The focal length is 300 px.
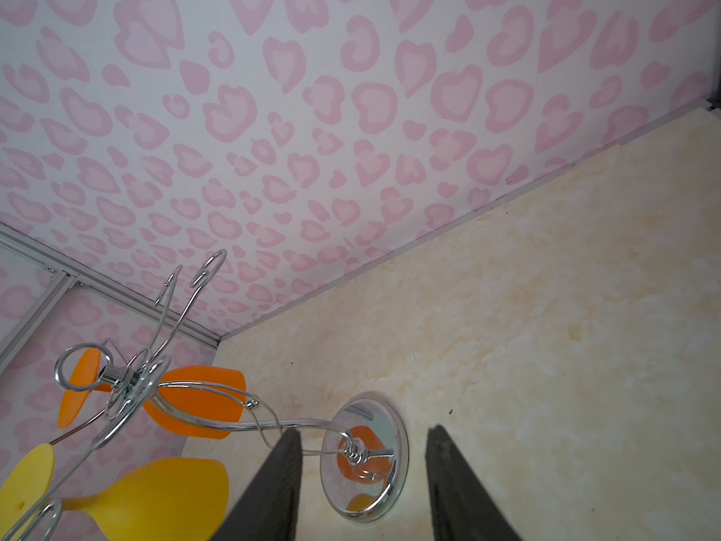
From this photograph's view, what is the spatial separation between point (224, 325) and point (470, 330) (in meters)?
0.76

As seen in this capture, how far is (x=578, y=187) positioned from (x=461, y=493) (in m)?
0.52

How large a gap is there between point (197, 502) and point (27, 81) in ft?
2.02

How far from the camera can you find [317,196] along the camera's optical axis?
1.902 feet

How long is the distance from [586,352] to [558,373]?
38 mm

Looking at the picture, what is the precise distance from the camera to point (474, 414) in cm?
37.9

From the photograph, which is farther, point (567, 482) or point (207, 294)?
point (207, 294)

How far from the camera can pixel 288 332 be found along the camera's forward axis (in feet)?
2.37

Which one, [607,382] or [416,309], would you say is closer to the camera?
[607,382]

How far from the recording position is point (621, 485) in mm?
273

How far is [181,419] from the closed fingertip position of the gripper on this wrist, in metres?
0.29

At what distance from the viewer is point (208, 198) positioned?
1.952 feet

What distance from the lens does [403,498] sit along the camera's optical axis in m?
0.38

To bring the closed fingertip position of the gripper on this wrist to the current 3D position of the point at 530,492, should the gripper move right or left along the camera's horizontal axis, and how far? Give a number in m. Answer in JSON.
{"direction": "right", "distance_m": 0.176}

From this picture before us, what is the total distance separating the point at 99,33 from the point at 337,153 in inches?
13.98

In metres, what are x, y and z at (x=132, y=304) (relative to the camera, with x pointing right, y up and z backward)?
(-0.613, -0.085, -0.813)

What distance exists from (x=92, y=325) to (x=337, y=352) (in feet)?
2.10

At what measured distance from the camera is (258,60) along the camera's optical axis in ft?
1.40

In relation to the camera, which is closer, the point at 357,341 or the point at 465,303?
the point at 465,303

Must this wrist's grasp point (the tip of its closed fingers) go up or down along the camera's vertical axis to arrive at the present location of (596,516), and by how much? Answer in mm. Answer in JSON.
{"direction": "down", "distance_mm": 158}

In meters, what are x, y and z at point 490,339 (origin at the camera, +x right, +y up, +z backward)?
(0.179, -0.089, -0.416)

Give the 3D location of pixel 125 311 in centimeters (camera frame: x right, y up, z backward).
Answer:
(-63.3, -10.4, -81.2)

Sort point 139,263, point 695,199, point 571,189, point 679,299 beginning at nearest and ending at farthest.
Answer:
point 679,299
point 695,199
point 571,189
point 139,263

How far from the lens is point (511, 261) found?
18.07 inches

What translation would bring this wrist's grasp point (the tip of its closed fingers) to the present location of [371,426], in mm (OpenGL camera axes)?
(18, -161, -343)

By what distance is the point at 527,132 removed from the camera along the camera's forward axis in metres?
0.47

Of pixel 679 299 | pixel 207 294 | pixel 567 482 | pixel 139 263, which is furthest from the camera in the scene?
pixel 207 294
